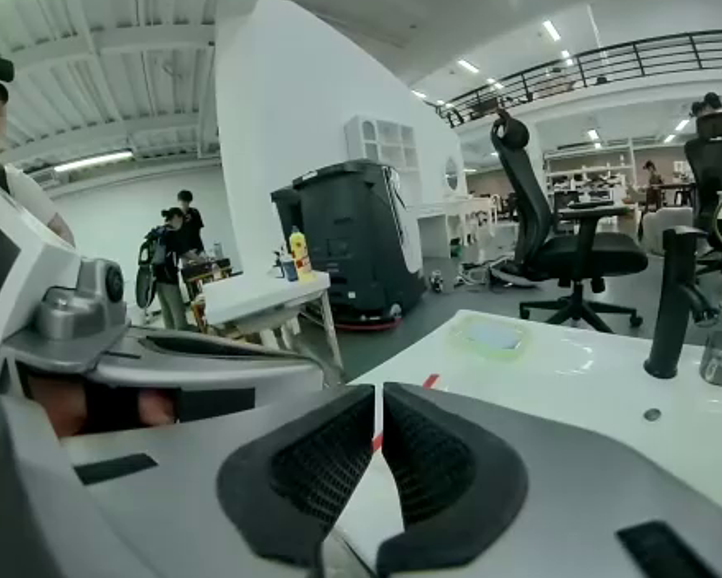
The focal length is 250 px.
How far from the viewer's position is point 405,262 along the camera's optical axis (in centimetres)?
162.1

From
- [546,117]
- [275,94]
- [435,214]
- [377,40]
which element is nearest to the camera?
[275,94]

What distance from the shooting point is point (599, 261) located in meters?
0.712

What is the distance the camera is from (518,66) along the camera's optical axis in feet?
13.157

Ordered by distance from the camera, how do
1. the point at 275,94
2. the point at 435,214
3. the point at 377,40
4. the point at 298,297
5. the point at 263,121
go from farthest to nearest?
1. the point at 377,40
2. the point at 435,214
3. the point at 275,94
4. the point at 263,121
5. the point at 298,297

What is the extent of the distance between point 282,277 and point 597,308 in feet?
5.262

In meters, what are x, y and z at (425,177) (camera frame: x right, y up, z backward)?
(0.934, 1.637, -3.338)

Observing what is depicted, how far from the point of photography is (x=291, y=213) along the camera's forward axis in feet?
5.940

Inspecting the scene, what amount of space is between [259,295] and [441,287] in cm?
153.5

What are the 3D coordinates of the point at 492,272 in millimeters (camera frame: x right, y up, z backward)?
(1074, 119, -1869)

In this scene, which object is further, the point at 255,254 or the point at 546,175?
the point at 546,175

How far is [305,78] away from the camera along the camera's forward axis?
2105 mm

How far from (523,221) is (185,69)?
3.277 meters

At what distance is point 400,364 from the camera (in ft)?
1.198

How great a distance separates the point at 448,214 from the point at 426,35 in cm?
548.7

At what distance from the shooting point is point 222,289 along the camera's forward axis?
1141 millimetres

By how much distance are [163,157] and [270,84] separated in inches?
124.85

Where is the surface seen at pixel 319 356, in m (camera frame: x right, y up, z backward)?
(-0.237, -0.388, -1.416)

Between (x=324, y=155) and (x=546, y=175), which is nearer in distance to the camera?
(x=324, y=155)

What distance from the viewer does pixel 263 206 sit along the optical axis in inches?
57.42

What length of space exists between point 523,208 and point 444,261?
83.57 inches

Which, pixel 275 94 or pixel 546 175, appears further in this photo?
pixel 546 175

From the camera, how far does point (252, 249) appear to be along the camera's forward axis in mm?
1496
